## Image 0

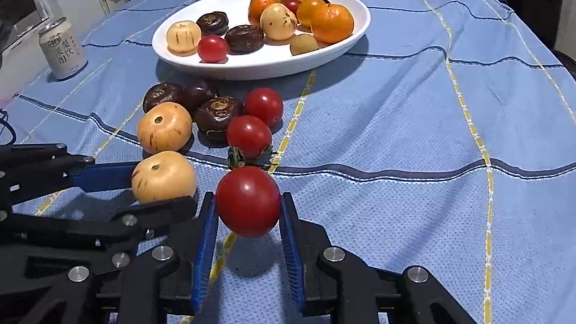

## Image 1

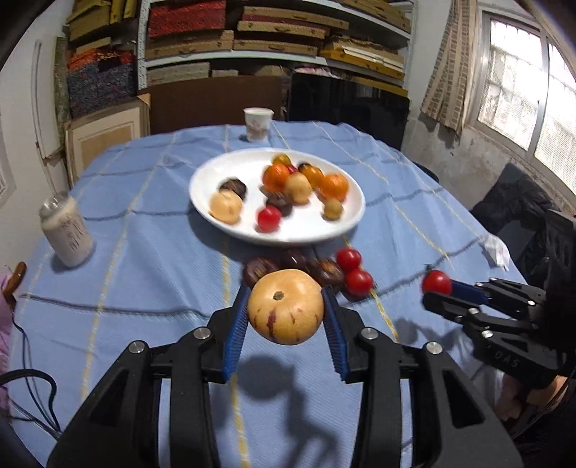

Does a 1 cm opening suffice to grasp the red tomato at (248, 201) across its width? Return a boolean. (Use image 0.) False
